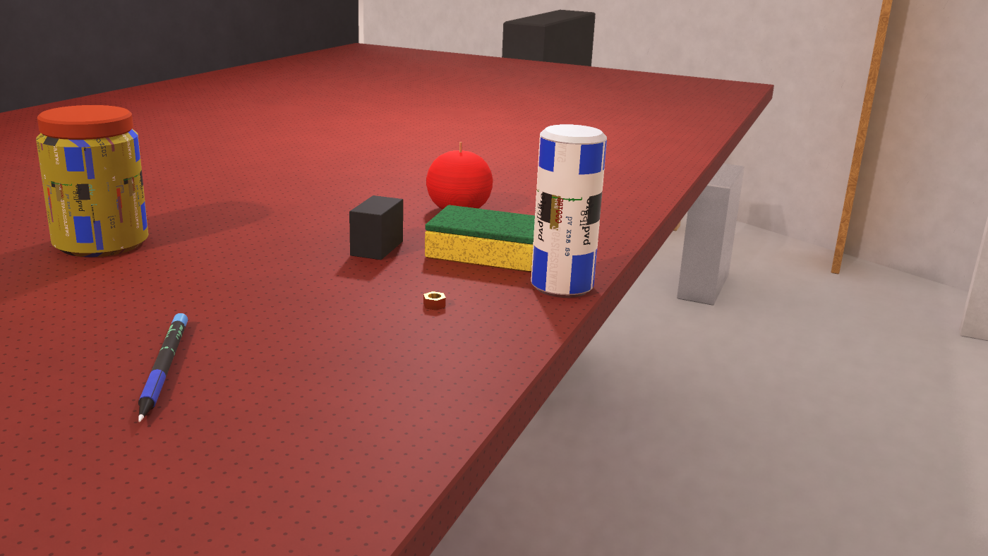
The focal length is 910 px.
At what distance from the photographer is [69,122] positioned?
0.74 meters

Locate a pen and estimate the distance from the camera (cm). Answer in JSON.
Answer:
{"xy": [161, 365], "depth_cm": 58.5}

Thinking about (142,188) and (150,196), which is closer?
(142,188)

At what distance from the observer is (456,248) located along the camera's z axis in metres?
0.80

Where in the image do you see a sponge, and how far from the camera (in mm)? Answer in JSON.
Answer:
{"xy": [481, 238], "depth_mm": 795}

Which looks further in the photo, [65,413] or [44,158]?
[44,158]

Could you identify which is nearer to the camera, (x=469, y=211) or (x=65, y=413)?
(x=65, y=413)

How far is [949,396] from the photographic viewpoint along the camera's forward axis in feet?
8.46

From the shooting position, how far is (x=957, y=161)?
3.28 m

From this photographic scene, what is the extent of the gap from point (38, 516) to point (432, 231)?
424 millimetres

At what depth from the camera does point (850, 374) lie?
2.68m

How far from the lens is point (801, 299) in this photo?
10.541 feet

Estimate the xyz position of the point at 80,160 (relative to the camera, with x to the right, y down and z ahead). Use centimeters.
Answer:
(-34.2, -9.7, 74.8)

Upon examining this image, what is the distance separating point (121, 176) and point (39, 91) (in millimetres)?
712

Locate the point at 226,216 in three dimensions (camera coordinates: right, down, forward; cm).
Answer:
(-26.7, -6.1, 90.3)

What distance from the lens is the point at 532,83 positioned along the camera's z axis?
172.1cm

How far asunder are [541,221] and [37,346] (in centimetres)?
37.9

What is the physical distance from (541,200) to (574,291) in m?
0.08

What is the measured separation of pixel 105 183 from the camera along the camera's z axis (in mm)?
763
